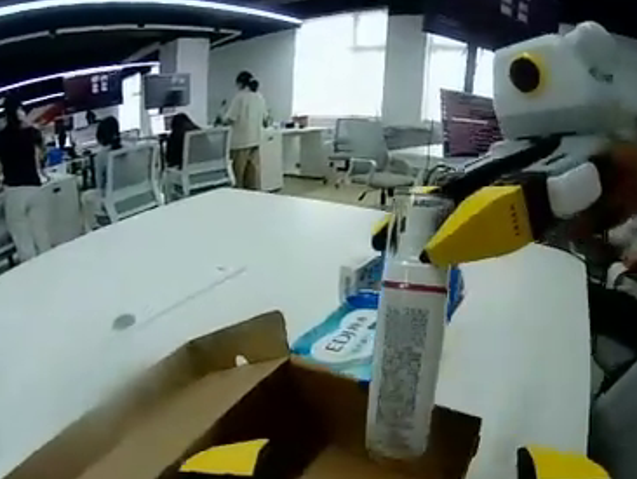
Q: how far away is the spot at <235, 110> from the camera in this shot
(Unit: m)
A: The spot at <235, 110> sits 3.398m from the camera.
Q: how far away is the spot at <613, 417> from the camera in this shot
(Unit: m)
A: The spot at <613, 417> sits 0.248m from the camera.
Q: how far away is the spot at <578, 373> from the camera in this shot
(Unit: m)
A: The spot at <578, 373> sits 0.333m from the camera.
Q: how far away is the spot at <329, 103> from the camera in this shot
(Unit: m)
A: The spot at <329, 103> sits 4.944m from the camera.
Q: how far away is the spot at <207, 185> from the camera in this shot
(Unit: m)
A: The spot at <207, 185> sits 3.053m from the camera.
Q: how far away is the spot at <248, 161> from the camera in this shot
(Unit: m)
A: The spot at <248, 161> sits 3.691m from the camera.
